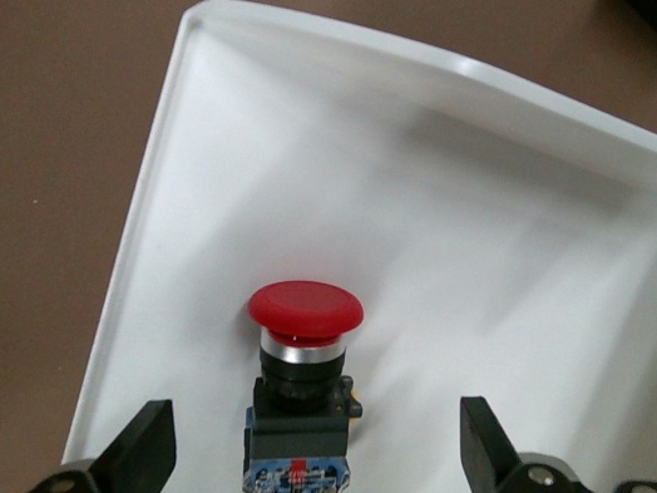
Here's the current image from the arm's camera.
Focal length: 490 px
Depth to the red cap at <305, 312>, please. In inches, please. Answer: Maybe 6.1in.
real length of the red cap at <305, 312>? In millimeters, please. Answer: 37mm.
